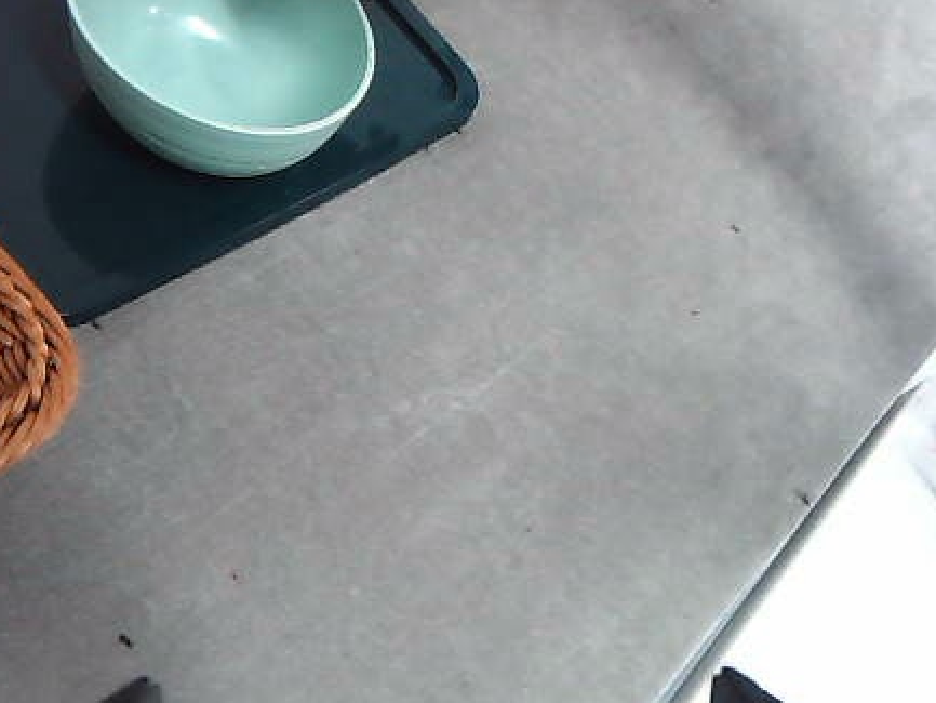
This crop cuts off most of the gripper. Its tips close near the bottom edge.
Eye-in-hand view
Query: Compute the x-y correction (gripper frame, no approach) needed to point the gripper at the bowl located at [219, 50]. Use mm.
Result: left: 101 mm, up: 90 mm
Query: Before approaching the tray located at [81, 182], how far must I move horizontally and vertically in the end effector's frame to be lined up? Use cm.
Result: left: 14.5 cm, up: 3.8 cm
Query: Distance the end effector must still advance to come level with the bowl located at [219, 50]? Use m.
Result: about 0.378 m
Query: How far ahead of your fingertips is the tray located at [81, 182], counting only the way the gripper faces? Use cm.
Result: about 30.5 cm
